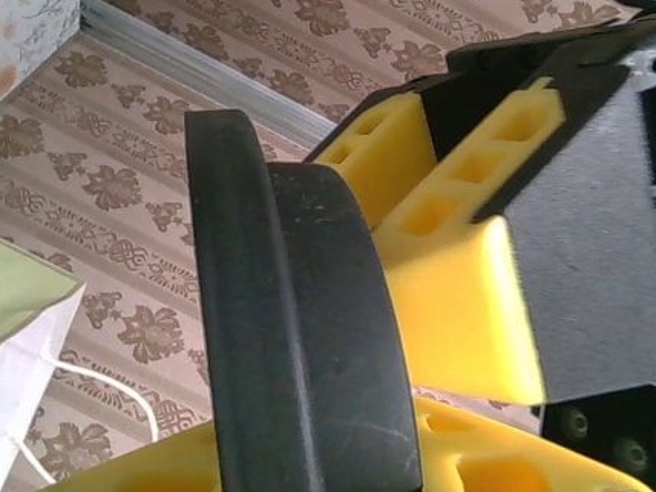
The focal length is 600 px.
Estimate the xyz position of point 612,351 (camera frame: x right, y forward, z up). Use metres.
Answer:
(0.050, 0.107, -0.019)

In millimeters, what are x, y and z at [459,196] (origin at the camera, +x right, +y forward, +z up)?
(22, 102, 8)

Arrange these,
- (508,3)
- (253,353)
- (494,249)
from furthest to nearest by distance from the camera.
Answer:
(508,3) > (494,249) > (253,353)

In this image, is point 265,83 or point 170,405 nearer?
point 170,405

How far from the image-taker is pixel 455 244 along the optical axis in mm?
94

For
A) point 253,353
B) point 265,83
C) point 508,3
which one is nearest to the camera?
point 253,353

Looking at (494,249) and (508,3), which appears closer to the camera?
(494,249)

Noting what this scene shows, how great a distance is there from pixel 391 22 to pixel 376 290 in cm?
67.8

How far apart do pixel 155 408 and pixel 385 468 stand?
2.004 feet

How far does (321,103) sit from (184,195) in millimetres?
230

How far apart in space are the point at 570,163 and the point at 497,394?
4.0 cm

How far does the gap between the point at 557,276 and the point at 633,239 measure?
0.02 meters

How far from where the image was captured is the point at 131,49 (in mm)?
834

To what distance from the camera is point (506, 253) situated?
93 mm

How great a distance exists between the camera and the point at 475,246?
92mm

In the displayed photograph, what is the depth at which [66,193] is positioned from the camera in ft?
2.33

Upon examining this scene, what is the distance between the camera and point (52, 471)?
0.57 meters

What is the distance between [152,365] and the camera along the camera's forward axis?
652 millimetres

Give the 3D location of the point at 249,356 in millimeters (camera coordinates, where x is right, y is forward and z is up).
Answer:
(-8, 62, -11)

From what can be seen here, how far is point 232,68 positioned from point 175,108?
0.10 m

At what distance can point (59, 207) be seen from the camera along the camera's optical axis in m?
0.70

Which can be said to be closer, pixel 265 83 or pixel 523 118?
pixel 523 118

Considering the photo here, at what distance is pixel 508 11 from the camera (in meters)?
0.64
